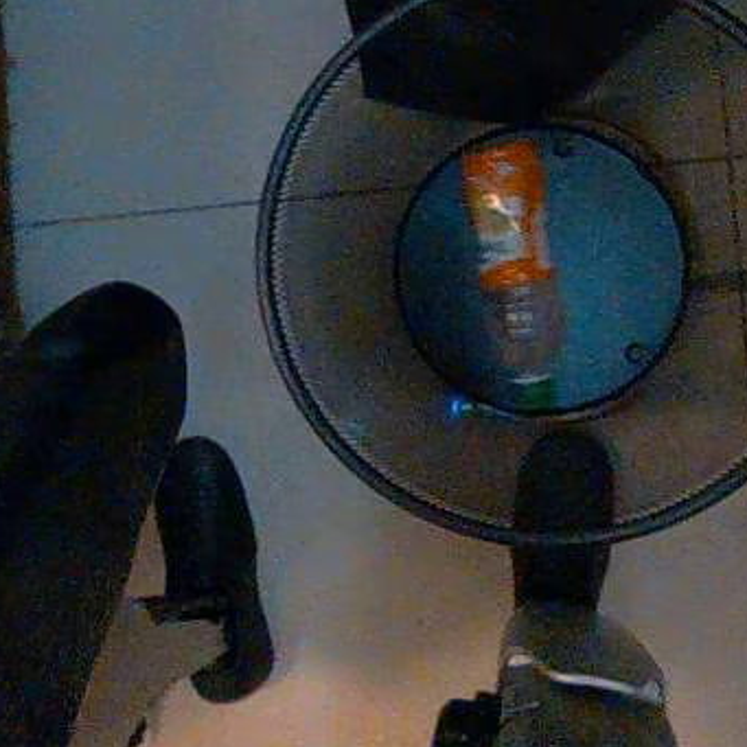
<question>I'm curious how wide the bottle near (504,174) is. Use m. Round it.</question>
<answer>I'd say 0.05 metres.</answer>
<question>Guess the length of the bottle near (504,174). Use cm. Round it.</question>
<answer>18 centimetres or so.</answer>
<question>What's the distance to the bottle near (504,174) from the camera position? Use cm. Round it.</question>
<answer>The bottle near (504,174) sits about 59 centimetres away.</answer>
